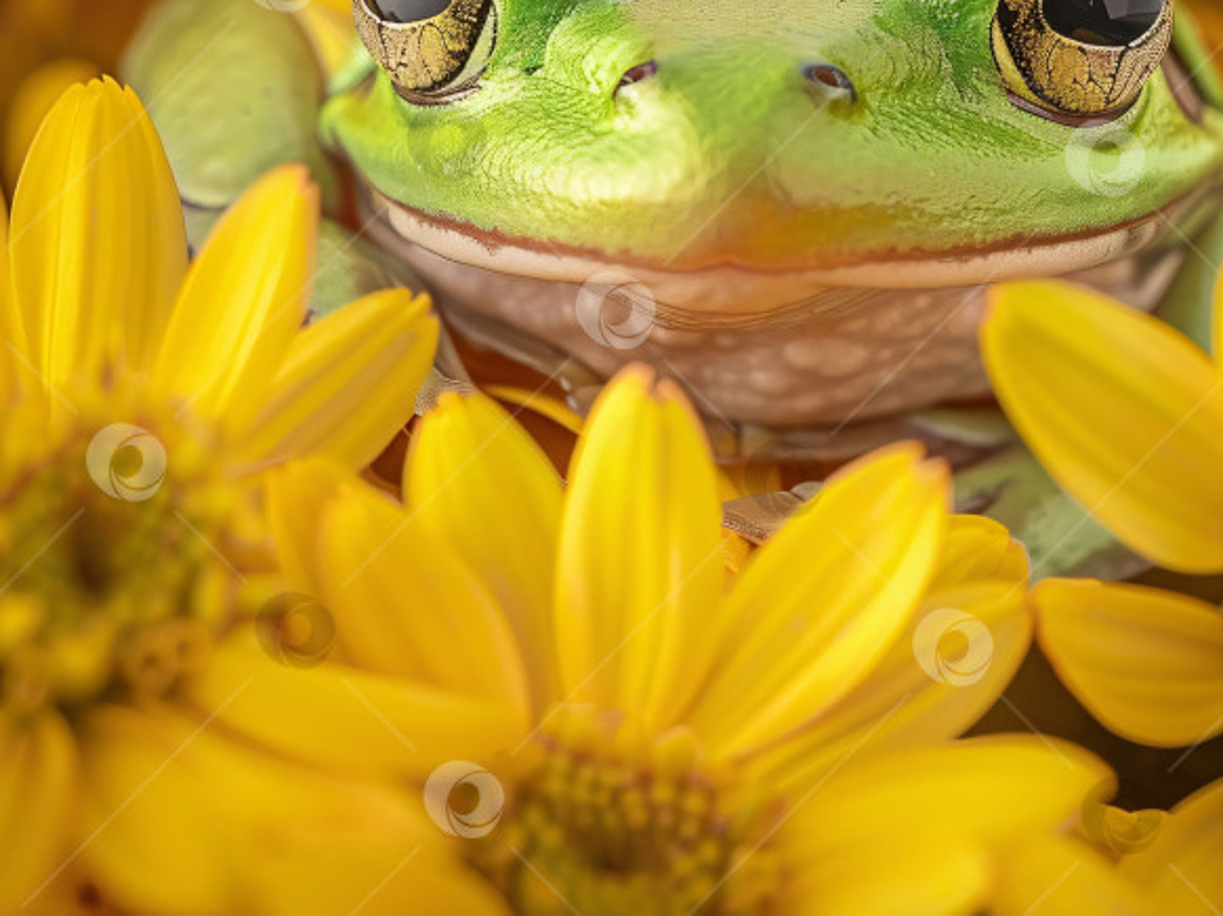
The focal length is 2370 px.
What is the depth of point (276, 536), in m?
0.078
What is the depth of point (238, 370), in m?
0.081
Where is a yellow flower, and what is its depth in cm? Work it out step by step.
Position in the image: (665, 673)
Edge pixels: (299, 585), (1100, 767)
Size in the image = √((1100 − 299)² + (767 − 585)²) = 821 px
True size ≈ 2.7 cm
Depth = focal length × true size ÷ size in the image = 2370 × 2.7 ÷ 821 = 7.8 cm
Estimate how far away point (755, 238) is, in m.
0.081
